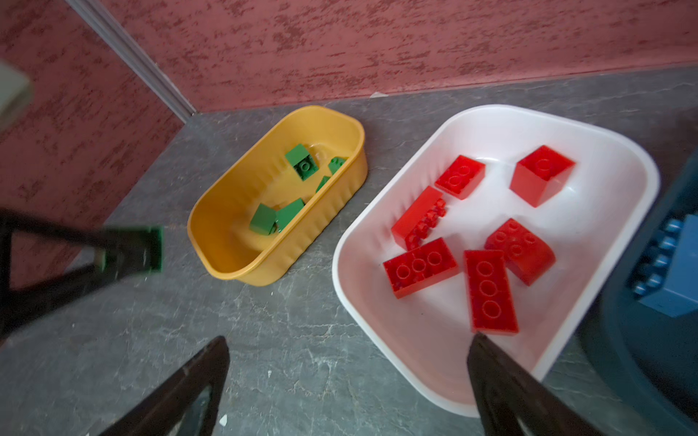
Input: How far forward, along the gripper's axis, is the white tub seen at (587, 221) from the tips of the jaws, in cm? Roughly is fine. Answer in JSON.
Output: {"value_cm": 13}
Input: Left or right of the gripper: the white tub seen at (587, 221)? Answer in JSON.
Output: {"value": "right"}
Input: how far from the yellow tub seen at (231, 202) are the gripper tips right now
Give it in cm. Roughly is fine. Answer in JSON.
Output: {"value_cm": 33}
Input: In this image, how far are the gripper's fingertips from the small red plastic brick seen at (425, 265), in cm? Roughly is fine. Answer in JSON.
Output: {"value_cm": 16}
